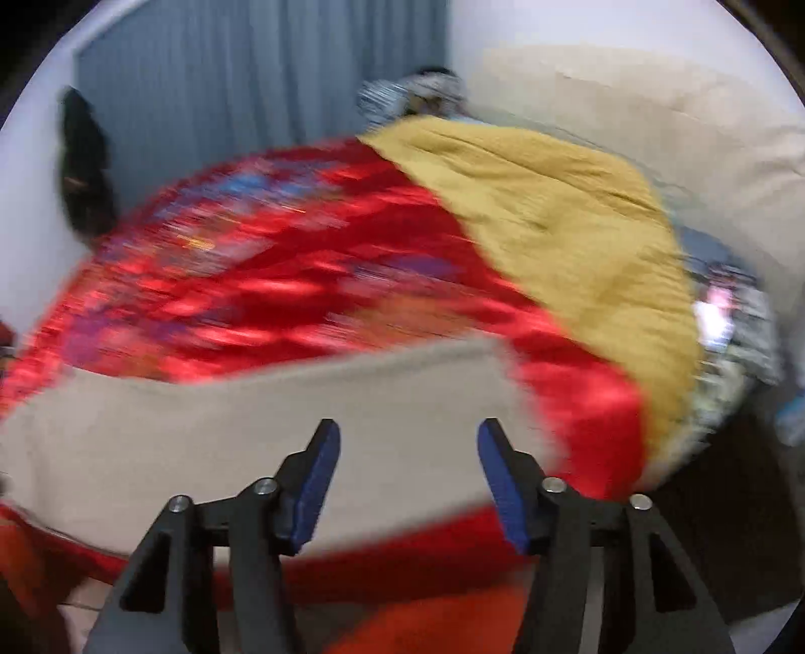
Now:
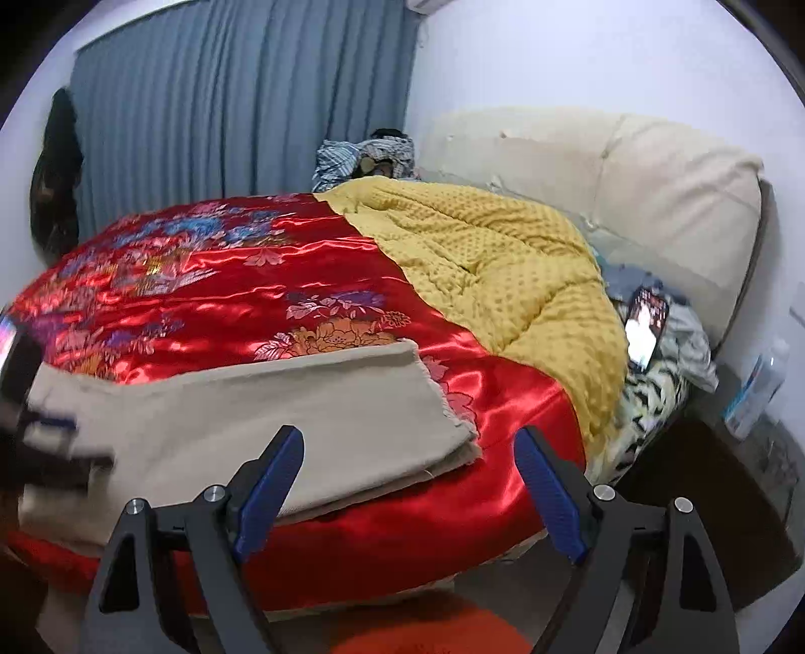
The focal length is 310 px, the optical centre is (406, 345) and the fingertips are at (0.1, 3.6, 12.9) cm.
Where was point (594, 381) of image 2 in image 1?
[670, 383]
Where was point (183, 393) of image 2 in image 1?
[242, 393]
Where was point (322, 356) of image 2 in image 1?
[396, 352]
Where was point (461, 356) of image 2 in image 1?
[537, 343]
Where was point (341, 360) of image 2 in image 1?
[416, 359]
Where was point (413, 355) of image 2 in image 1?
[489, 352]
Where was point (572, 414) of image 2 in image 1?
[645, 420]
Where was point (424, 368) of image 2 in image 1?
[500, 366]
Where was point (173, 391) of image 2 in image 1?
[231, 391]
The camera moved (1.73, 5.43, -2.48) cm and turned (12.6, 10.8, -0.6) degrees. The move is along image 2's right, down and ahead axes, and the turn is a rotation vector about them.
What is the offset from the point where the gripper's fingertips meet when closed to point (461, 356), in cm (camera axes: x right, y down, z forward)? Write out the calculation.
Same point in image 1: (537, 343)
Lens distortion: small
With the camera's turn undone = (537, 343) rotated by (-12.6, -10.8, 0.6) degrees = (474, 412)
Parallax in y = 412 - 356 = 56 px
Pixels from centre = 412 - 345 = 67 px
Depth = (focal length * move down - pixels from centre * move ahead) / parallax = (310 * 5.43 - 67 * (-2.48)) / 56 = (1683.3 - (-166.16)) / 56 = 1849.46 / 56 = 33.0 cm
Right of the camera = (x - centre x) * depth / focal length = (461 - 406) * 33.0 / 310 = 5.9 cm
Down from the camera = (y - centre y) * depth / focal length = (356 - 345) * 33.0 / 310 = 1.2 cm
From the fingertips = (right, down, depth) - fingertips = (5.9, 1.2, 33.0) - (0.1, 3.6, 12.9) = (5.8, -2.4, 20.1) cm
Between the fingers? no
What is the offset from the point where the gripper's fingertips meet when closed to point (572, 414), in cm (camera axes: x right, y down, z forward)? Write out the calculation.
Same point in image 1: (645, 420)
Lens distortion: too large to triangulate
Depth ≈ 24.8 cm
Right of the camera ≈ 15.1 cm
Down from the camera ≈ 6.2 cm
From the fingertips = (right, down, depth) - fingertips = (15.1, 6.2, 24.8) - (0.1, 3.6, 12.9) = (15.0, 2.6, 11.9) cm
Between the fingers? no
